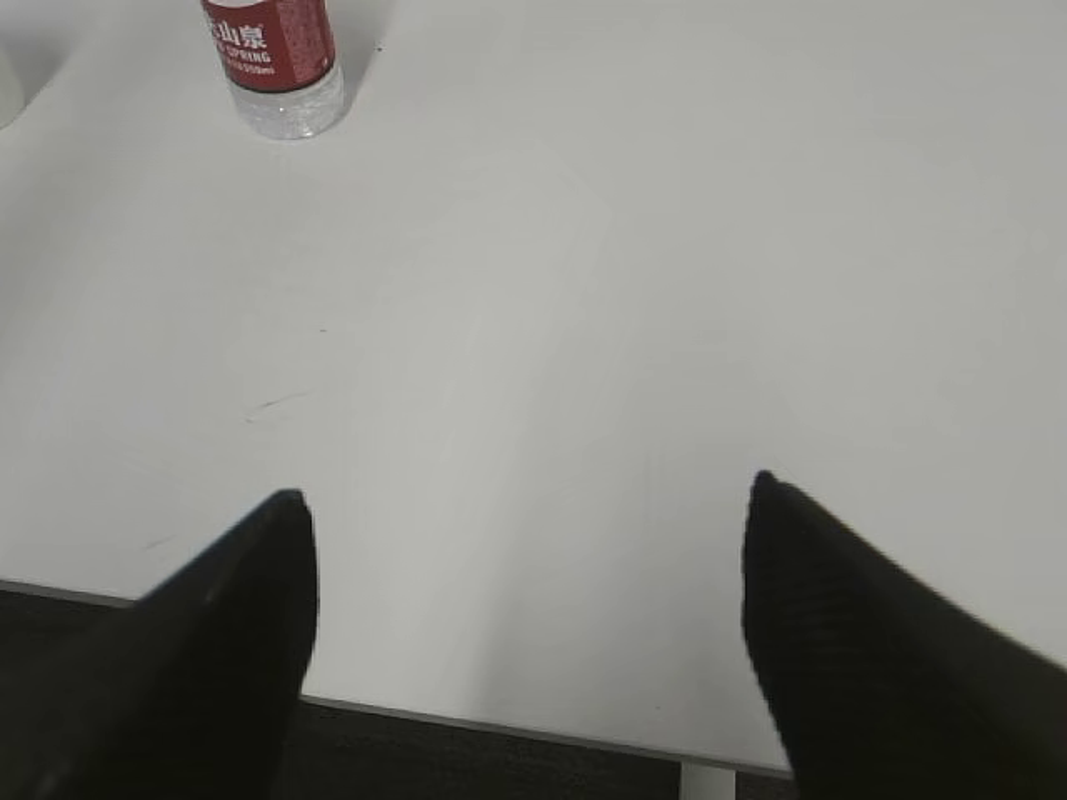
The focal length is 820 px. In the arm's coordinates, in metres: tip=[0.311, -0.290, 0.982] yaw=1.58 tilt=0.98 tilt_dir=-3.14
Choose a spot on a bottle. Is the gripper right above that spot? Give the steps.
Bottle: pixel (275, 42)
Where the gripper would land: (513, 747)
Gap right in the picture ≈ -0.121 m
Gap up in the picture ≈ 0.322 m
Picture right, in the arm's axes = (cos(yaw), sin(yaw)) = (cos(1.58), sin(1.58)) = (-0.009, 1.000)
Picture up, in the arm's axes = (-sin(yaw), cos(yaw)) = (-1.000, -0.009)
Move = gap right × picture right + gap up × picture up = -0.121 × (-0.009, 1.000) + 0.322 × (-1.000, -0.009) = (-0.321, -0.124) m
New position = tip + move = (0.311, -0.290) + (-0.321, -0.124) = (-0.010, -0.414) m
Distance to move = √((-0.321)² + (-0.124)²) = 0.344 m
Lined up (within 0.02 m)? 0.344 ≥ 0.02, so no
